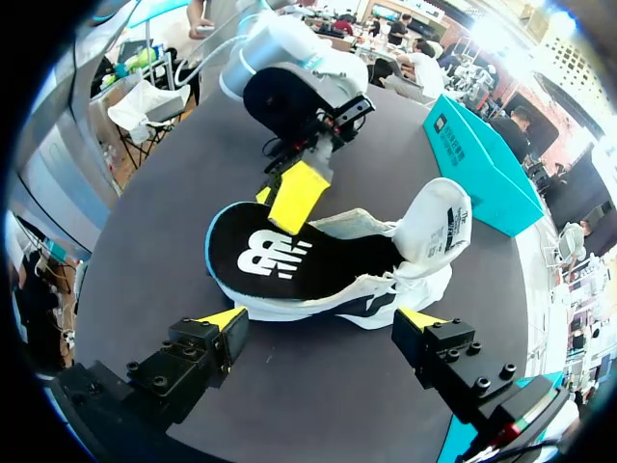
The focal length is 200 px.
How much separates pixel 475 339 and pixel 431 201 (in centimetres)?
30.1

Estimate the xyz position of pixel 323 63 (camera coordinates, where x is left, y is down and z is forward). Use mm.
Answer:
(-1, -232, 196)

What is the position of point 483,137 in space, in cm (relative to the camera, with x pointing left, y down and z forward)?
(-58.3, -36.2, 49.4)

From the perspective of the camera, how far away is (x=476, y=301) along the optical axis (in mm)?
283

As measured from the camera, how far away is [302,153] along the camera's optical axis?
130 millimetres

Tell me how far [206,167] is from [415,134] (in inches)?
21.17

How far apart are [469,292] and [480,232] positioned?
168 millimetres

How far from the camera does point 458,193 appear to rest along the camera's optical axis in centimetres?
11.4

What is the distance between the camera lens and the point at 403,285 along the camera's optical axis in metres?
0.18

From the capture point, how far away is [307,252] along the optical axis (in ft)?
0.55

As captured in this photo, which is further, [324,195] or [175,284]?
[324,195]

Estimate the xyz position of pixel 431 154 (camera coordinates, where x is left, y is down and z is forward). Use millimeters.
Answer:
(-291, -221, 455)

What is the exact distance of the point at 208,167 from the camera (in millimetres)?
290

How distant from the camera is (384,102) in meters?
0.55

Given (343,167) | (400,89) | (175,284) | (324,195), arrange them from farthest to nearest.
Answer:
(400,89) → (343,167) → (324,195) → (175,284)

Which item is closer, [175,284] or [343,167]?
[175,284]

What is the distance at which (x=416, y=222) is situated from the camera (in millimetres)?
153

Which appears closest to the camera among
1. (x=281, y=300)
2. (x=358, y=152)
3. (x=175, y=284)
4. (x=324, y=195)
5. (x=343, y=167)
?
(x=281, y=300)

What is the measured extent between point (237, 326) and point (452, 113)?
1.979 feet

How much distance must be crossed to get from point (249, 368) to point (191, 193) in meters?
0.26

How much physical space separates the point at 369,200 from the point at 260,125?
269 mm

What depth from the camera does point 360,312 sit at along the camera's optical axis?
0.19m

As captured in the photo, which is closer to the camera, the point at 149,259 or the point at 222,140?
the point at 149,259
